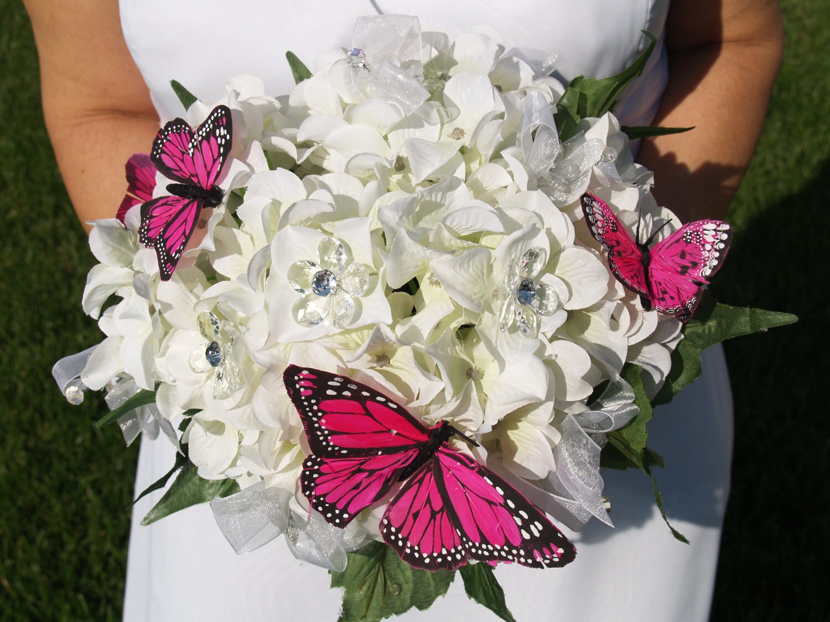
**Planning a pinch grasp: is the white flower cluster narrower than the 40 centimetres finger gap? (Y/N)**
Y

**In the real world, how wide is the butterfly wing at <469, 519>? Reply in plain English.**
Measured across, the butterfly wing at <469, 519> comes to 4.1 centimetres.

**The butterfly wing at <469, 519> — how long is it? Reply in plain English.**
Measured end to end, the butterfly wing at <469, 519> is approximately 7.3 centimetres.

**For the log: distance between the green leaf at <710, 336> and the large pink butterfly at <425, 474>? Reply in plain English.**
The Euclidean distance from the green leaf at <710, 336> to the large pink butterfly at <425, 474> measures 15.6 centimetres.

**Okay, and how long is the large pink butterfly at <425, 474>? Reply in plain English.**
At full length, the large pink butterfly at <425, 474> measures close to 12.7 centimetres.

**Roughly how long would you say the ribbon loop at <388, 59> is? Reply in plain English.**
Measured along its longest side, the ribbon loop at <388, 59> is about 4.5 centimetres.

